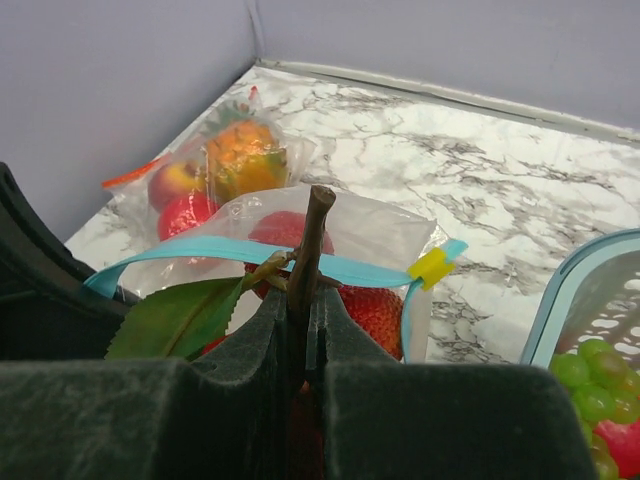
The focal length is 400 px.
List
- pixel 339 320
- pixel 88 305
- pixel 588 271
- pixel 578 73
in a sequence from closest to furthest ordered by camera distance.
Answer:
pixel 339 320
pixel 88 305
pixel 588 271
pixel 578 73

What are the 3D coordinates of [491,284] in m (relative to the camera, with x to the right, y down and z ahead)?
(0.169, 0.042, 0.390)

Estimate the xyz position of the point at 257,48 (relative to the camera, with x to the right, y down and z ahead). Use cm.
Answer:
(-12.0, -35.9, 72.7)

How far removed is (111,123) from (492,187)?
0.518 m

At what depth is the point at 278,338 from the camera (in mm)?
95

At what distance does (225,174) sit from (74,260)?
0.912 feet

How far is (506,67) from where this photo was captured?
51.6cm

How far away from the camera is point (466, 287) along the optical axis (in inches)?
15.44

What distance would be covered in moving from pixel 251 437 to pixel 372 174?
1.527 ft

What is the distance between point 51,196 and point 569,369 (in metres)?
0.599

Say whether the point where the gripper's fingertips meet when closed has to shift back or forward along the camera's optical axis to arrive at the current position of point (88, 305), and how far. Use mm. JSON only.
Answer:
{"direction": "back", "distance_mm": 20}

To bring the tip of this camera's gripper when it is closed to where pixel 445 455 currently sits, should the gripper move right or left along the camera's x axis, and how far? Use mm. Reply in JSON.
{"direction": "right", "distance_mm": 16}

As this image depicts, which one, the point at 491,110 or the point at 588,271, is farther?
the point at 491,110

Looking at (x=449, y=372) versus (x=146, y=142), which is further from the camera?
(x=146, y=142)

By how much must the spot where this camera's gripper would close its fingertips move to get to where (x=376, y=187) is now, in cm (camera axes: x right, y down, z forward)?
(7.4, -8.5, 33.9)

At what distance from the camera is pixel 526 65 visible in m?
0.499

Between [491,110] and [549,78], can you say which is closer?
[549,78]

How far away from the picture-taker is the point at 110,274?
14.6 centimetres

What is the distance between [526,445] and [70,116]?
0.612 meters

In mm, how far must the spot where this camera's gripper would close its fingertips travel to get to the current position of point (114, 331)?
69

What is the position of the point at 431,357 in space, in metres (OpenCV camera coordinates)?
(0.100, 0.106, 0.359)

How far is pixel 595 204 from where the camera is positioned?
42.3 cm

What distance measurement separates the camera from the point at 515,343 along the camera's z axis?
13.89 inches

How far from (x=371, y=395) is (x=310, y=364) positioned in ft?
0.152

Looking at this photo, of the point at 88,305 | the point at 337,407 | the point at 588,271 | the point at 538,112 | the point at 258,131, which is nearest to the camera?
the point at 337,407

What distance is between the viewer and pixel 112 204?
0.551 metres

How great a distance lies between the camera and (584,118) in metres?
0.507
